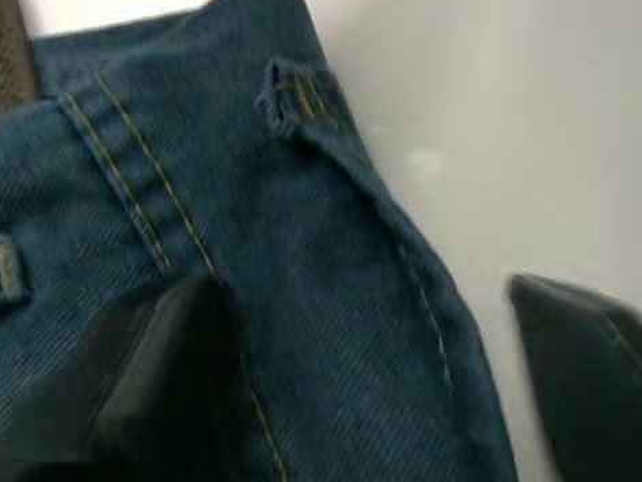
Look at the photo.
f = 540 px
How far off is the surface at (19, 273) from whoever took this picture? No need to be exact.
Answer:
4 in
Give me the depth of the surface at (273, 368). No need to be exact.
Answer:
3 in
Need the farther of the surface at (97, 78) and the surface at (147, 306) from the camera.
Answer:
the surface at (97, 78)
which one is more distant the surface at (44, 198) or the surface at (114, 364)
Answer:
the surface at (44, 198)
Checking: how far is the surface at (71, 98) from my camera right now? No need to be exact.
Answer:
4 in
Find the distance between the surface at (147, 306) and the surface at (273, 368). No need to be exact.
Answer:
1 in
